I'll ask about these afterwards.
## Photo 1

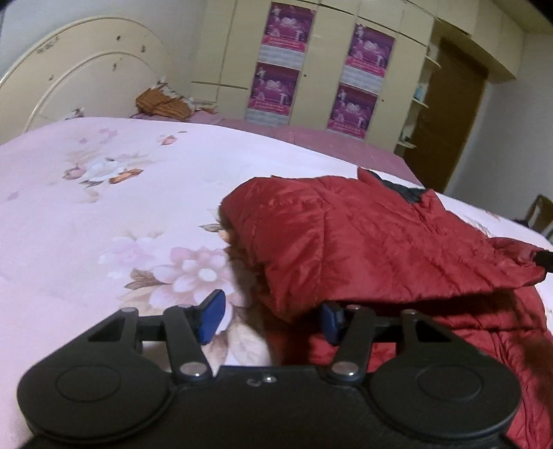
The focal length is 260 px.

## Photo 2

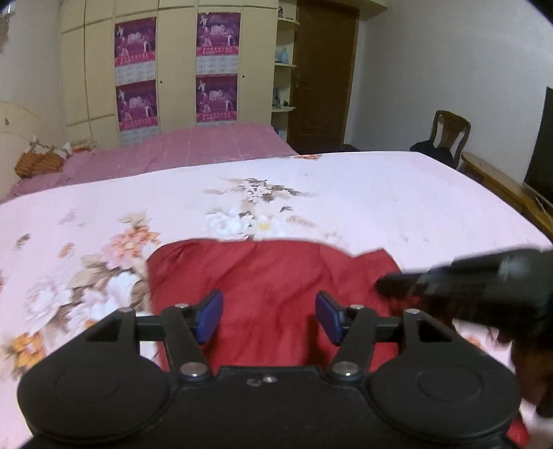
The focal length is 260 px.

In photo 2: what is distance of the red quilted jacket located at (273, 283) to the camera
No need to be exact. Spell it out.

Nineteen centimetres

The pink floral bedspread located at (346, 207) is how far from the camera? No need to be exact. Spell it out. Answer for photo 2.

Forty-five centimetres

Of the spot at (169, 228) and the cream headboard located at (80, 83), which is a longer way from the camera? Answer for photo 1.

The cream headboard located at (80, 83)

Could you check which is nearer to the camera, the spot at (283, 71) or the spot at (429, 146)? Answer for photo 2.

The spot at (429, 146)

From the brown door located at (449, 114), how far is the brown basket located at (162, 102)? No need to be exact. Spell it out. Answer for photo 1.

Three hundred twelve centimetres

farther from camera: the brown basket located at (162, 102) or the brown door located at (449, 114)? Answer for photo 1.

The brown door

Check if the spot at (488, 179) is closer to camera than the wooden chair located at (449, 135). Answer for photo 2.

Yes

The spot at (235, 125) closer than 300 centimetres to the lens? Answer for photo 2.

Yes

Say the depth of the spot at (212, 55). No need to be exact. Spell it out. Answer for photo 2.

One hundred eighty-five centimetres

